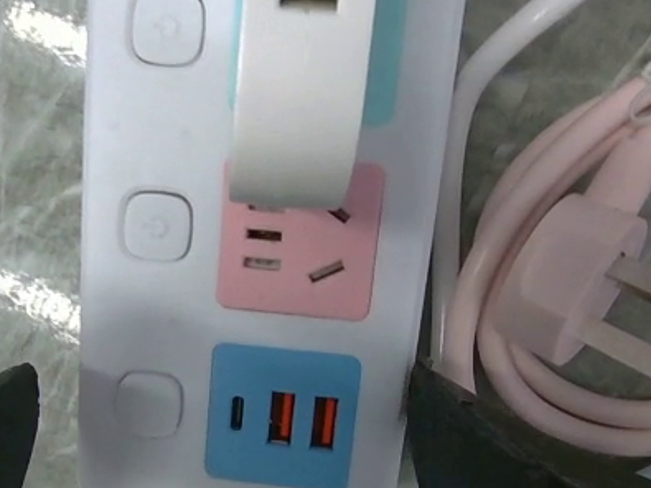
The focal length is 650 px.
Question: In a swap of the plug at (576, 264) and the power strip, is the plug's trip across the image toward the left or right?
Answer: left

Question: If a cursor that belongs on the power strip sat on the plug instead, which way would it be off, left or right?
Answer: right

